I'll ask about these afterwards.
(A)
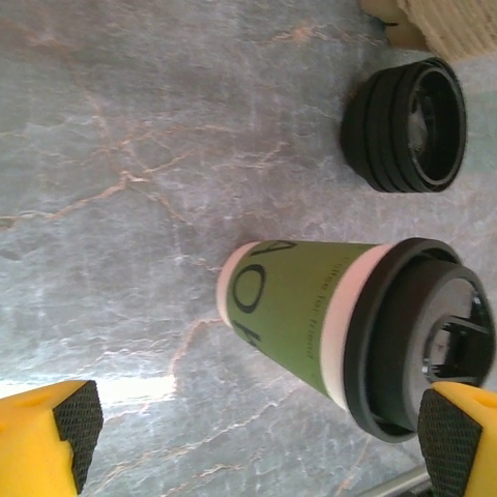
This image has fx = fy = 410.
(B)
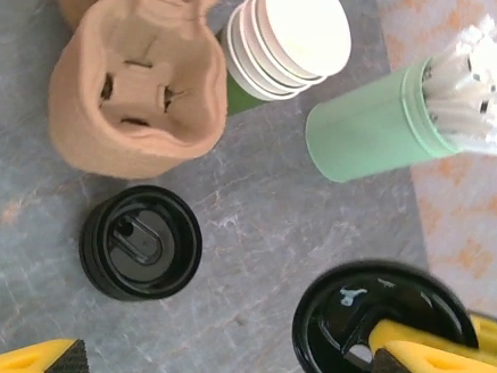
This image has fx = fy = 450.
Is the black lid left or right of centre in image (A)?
Right.
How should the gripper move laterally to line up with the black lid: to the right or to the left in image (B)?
Left.
